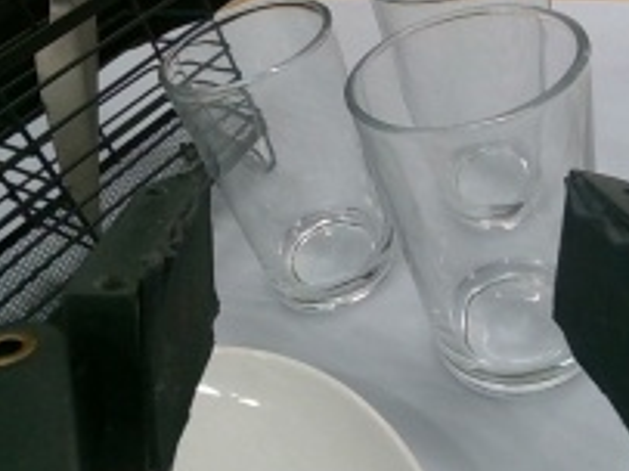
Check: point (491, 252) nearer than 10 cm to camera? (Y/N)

N.

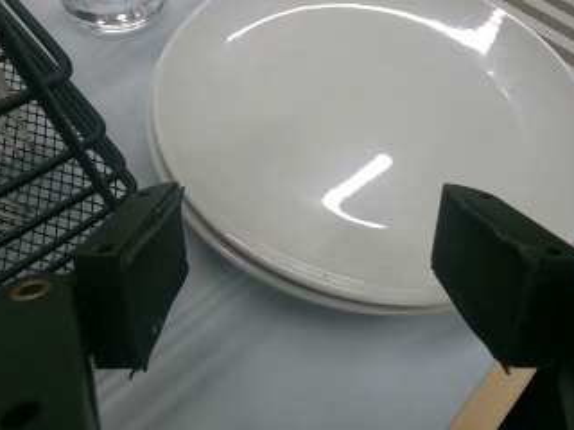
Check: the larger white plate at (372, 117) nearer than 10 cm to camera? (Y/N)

N.

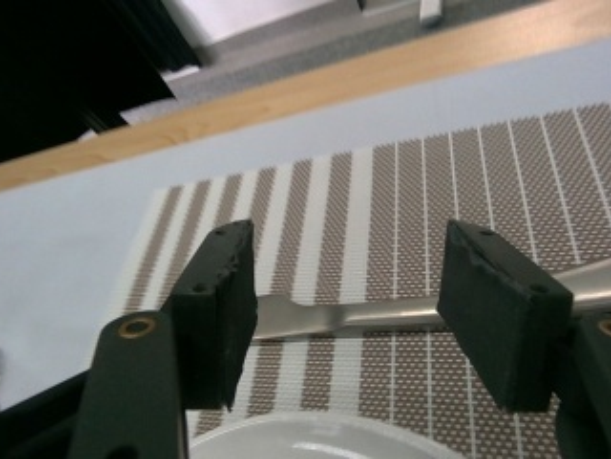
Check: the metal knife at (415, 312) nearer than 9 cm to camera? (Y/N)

N.

